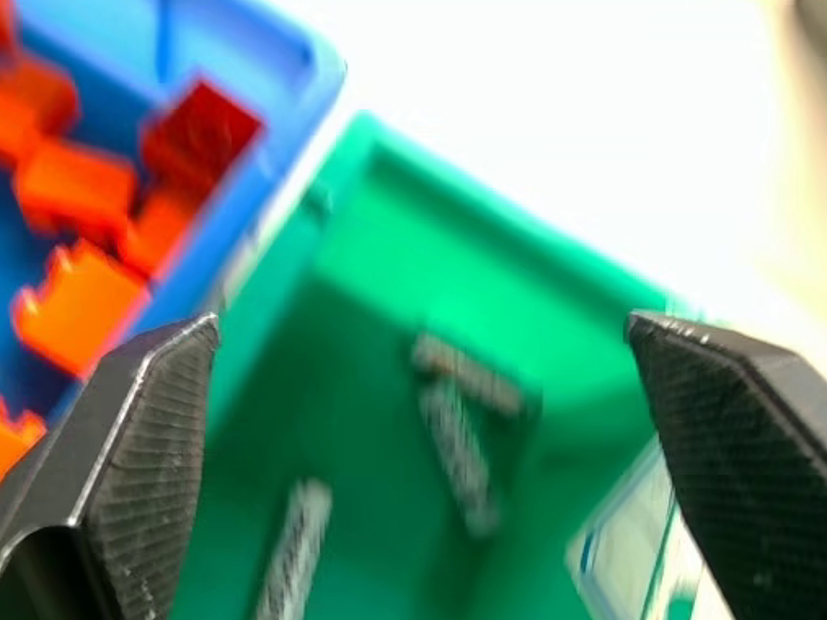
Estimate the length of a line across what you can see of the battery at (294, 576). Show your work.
Physical size ≈ 1.3 cm
Edges: (268, 569), (310, 580)
Size in the image = √((310 - 268)² + (580 - 569)²) = 43 px
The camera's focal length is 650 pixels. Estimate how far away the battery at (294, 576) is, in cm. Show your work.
Distance from the camera = focal length · physical size / size in the image = 650 · 1.3 / 43 = 19.7 cm
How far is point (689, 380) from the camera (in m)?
0.08
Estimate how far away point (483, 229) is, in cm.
16.8
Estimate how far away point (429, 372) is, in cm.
22.2
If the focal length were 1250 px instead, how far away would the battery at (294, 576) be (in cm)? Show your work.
Distance from the camera = focal length · physical size / size in the image = 1250 · 1.3 / 43 = 37.8 cm
